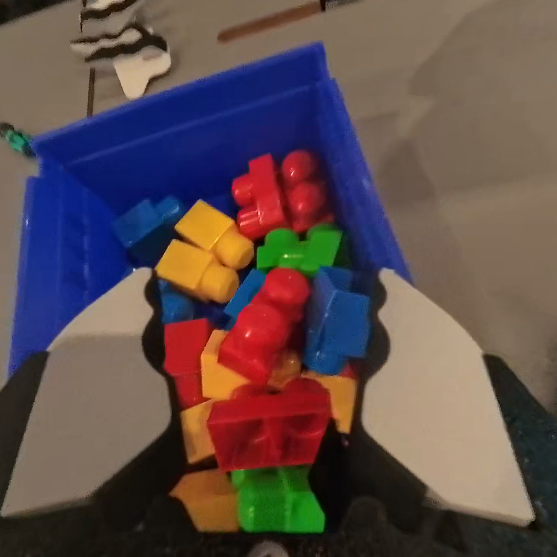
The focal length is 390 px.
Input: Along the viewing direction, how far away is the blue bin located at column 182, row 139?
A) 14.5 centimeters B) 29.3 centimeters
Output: B
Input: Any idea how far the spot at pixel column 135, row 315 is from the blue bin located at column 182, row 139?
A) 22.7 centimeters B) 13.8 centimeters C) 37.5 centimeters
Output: A
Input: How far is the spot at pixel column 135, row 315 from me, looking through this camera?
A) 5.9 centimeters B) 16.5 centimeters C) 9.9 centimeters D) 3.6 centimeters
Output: C
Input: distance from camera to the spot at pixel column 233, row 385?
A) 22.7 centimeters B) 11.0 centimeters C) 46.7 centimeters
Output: A
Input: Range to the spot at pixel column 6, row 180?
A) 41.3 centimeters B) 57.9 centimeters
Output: A
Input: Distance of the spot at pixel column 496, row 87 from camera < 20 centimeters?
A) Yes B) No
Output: B
